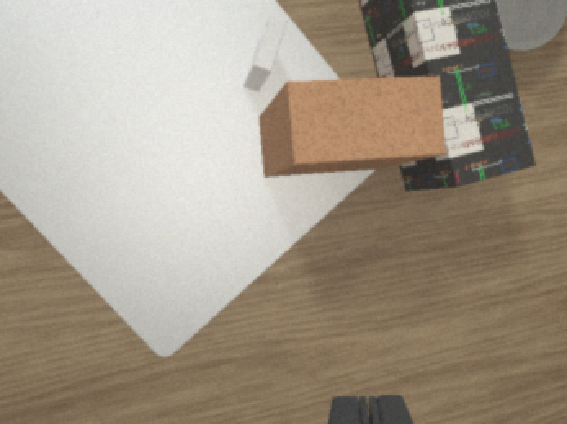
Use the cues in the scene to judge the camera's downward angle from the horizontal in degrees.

Roughly 81 deg.

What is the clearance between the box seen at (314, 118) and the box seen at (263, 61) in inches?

Roughly 0.8 inches.

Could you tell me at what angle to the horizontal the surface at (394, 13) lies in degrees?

Roughly 90 deg.

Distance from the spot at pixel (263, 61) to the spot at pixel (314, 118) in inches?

Roughly 3.3 inches.

